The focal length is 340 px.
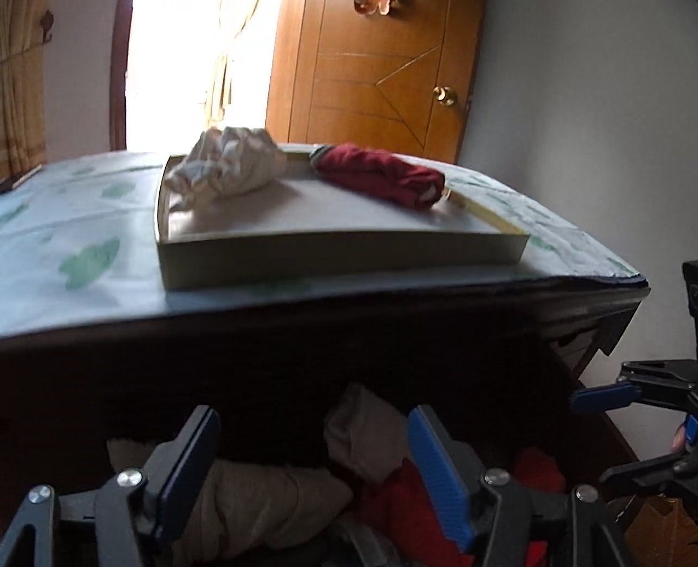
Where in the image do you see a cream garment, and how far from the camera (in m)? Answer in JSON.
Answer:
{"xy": [226, 167], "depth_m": 0.222}

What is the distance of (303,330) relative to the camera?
0.488 feet

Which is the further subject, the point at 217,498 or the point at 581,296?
the point at 581,296

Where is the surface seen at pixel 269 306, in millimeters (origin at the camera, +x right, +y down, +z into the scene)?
(-35, 10, 144)

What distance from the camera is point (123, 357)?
0.385 feet

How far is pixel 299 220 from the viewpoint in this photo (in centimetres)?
24.1

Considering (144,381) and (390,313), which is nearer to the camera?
(144,381)

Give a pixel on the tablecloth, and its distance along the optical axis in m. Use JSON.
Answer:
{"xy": [49, 256], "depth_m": 0.148}

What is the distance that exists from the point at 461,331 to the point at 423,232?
0.07 metres

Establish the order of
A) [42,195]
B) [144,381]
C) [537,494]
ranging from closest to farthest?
[537,494]
[144,381]
[42,195]

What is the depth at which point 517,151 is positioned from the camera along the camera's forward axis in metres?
0.84

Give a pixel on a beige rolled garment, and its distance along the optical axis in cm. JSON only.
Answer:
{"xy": [257, 503], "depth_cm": 14.4}

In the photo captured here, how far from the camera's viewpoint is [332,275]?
0.581 ft

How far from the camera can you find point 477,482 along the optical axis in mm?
67

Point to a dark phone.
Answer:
[10,184]

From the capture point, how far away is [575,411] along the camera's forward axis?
174 mm

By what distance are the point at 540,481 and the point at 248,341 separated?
247mm

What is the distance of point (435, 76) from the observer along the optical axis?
840 millimetres

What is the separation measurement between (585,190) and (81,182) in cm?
107.8

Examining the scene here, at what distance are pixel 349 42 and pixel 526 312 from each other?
112.9 centimetres

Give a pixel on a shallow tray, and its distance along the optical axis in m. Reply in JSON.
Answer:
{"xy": [339, 260], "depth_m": 0.176}

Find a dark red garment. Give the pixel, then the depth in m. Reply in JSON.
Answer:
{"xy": [379, 172], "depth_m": 0.325}

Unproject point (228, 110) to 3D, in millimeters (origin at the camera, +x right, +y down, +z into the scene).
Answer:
(-819, -1283, 2081)
